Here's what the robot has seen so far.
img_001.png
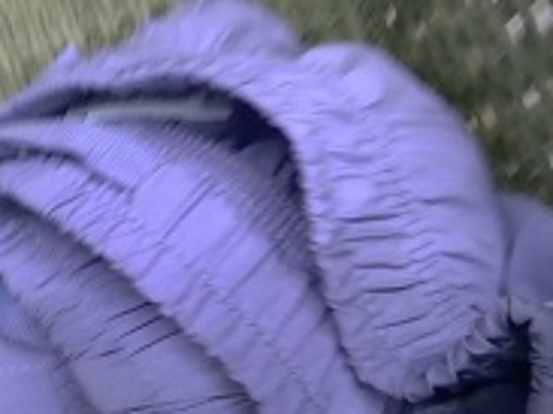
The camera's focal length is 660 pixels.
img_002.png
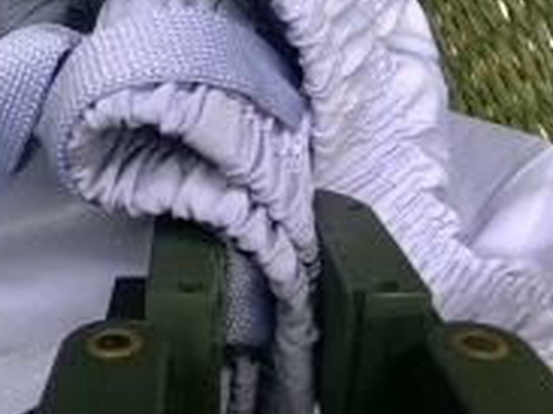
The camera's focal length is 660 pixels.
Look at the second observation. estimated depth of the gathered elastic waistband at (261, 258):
94 mm
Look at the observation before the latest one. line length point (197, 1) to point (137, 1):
19 mm
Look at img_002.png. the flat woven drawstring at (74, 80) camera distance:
90 mm
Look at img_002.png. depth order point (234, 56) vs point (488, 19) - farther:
point (488, 19)
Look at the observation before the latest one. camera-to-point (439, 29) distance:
174 mm
